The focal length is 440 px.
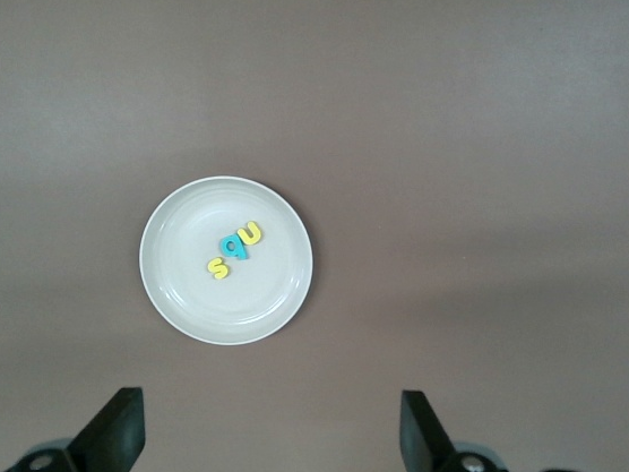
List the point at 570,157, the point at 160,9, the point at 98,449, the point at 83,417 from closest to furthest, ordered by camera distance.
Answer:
the point at 98,449 < the point at 160,9 < the point at 570,157 < the point at 83,417

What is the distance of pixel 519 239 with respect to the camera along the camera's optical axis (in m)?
0.52

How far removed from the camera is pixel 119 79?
487 millimetres

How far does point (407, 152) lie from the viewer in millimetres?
504

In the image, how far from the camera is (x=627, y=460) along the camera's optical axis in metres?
0.57

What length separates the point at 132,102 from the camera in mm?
491

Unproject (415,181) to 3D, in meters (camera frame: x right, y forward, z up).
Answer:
(0.117, 0.510, 0.063)

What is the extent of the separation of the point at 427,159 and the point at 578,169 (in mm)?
177

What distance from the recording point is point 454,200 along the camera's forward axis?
51.4 cm

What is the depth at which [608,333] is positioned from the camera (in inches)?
21.39

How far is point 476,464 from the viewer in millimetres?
103

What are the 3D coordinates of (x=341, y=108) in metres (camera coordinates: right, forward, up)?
(0.030, 0.495, 0.144)

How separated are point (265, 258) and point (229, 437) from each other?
0.810 feet

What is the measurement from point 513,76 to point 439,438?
0.48m

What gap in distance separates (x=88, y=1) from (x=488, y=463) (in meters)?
0.56

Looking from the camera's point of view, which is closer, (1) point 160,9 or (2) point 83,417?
(1) point 160,9

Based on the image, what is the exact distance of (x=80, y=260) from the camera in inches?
20.59

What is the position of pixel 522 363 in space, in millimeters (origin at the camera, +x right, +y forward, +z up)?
(260, 549, -160)

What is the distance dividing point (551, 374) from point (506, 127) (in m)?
0.31

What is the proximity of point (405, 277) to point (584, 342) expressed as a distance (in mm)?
241

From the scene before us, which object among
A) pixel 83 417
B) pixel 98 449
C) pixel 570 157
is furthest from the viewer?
pixel 83 417

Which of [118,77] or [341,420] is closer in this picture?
[118,77]

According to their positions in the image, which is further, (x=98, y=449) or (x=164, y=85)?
(x=164, y=85)
